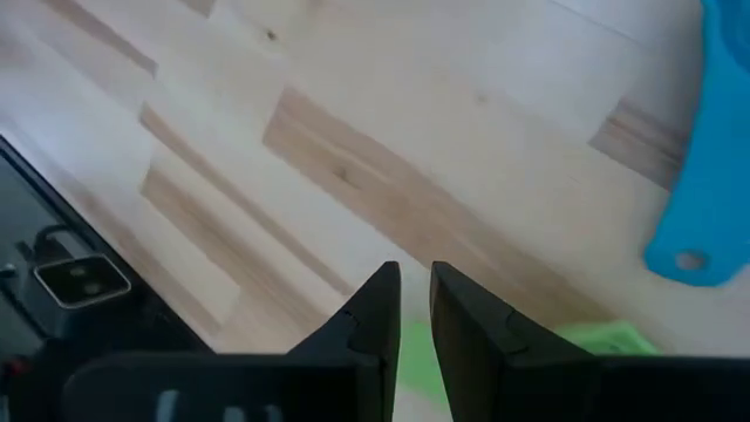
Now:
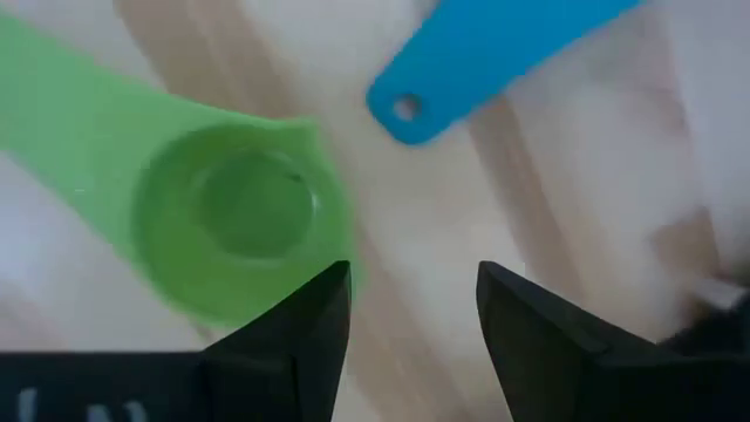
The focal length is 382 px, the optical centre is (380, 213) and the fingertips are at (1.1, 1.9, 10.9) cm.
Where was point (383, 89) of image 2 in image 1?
[660, 249]
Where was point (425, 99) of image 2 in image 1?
[708, 252]
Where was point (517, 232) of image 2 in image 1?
out of view
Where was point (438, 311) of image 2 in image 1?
out of view
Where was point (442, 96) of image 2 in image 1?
[723, 249]
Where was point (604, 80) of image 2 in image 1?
out of view
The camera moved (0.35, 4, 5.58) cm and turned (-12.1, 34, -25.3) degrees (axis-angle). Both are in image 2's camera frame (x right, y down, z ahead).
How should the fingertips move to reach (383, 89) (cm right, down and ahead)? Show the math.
Same point in image 1: (660, 249)
Lens distortion: small
Corrected for the turn = (660, 249) rotated by (12.1, -34, 25.3) degrees = (382, 218)
Shift in y = 218 − 89 = 129 px
Pixels from centre = 218 − 213 = 5 px
Depth = (focal length × move down − pixels from centre × move ahead) / shift = (382 × 4 − 5 × 5.58) / 129 = (1528 − 27.9) / 129 = 1500.1 / 129 = 11.6 cm
Right of the camera = (x − centre x) × depth / focal length = (383 − 380) × 11.6 / 382 = 0.1 cm
Down from the camera = (y − centre y) × depth / focal length = (89 − 213) × 11.6 / 382 = -3.8 cm
Offset = (right, down, depth) − fingertips = (0.1, -3.8, 11.6) − (1.1, 1.9, 10.9) = (-1.0, -5.7, 0.7) cm
Is that point where the fingertips would close? no
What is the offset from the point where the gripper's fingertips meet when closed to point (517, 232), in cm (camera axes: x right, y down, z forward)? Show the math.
Same point in image 1: out of view, so can't triangulate
Estimated depth ≈ 15.1 cm
Right of the camera = (x − centre x) × depth / focal length = (517 − 380) × 15.1 / 382 = 5.4 cm
Down from the camera = (y − centre y) × depth / focal length = (232 − 213) × 15.1 / 382 = 0.8 cm
Offset = (right, down, depth) − fingertips = (5.4, 0.8, 15.1) − (1.1, 1.9, 10.9) = (4.3, -1.1, 4.2) cm
Is that point where the fingertips would close? no
